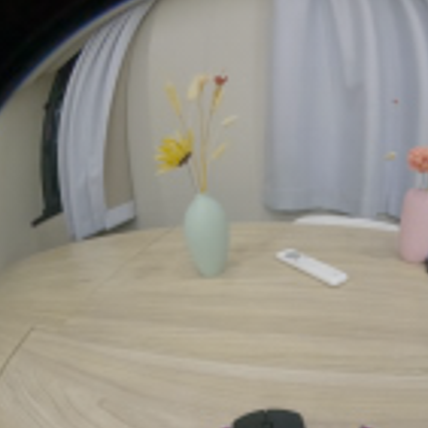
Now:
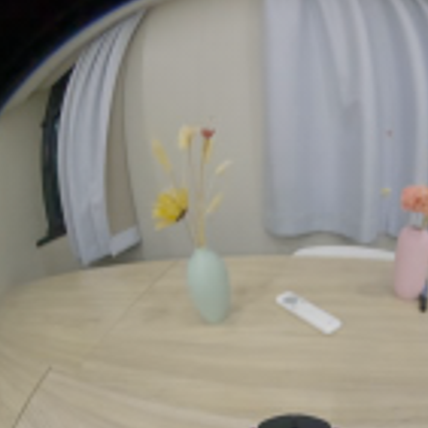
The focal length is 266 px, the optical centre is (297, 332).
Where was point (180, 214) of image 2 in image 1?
[184, 157]
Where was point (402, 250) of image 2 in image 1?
[407, 212]
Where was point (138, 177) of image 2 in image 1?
[137, 153]
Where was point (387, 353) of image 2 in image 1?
[398, 306]
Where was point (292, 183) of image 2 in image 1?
[293, 159]
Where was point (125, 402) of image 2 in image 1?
[106, 352]
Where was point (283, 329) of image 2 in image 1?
[285, 281]
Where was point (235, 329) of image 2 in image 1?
[232, 281]
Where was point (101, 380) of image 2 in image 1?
[83, 333]
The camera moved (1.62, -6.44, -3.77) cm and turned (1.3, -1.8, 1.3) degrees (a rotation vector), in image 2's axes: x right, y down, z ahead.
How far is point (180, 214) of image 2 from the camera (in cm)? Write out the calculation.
Same point in image 1: (184, 157)
Lens distortion: too large to triangulate
Depth by eye ≈ 34.4 cm
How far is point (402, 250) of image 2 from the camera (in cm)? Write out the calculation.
Same point in image 1: (407, 212)
Lens distortion: too large to triangulate
Depth by eye ≈ 45.8 cm
